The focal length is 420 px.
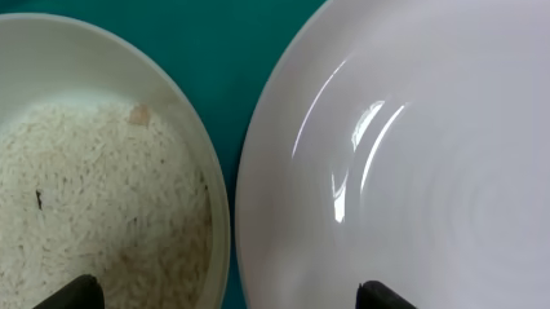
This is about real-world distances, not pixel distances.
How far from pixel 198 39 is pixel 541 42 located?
0.395ft

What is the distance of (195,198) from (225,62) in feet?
0.17

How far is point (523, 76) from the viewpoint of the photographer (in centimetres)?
15.2

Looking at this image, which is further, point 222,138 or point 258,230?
point 222,138

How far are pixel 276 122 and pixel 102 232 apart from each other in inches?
2.73

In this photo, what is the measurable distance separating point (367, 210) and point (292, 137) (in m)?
0.04

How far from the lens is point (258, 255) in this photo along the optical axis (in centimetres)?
13.0

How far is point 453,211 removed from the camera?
148 mm

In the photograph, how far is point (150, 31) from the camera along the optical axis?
0.515 feet

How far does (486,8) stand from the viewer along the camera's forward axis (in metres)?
0.15

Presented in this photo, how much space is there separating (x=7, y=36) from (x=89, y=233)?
6.7cm

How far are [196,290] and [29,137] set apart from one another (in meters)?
0.08

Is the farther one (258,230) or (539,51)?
(539,51)

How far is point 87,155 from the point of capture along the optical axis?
0.14 m

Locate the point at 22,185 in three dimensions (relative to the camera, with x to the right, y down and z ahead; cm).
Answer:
(-8.8, 1.1, 13.8)

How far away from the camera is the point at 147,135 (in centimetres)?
13.7

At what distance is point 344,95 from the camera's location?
0.15m

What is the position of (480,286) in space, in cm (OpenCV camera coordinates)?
(6.7, 4.4, 14.6)

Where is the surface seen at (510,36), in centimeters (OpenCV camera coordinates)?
(8.1, -4.1, 15.3)

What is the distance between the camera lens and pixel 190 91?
0.15m
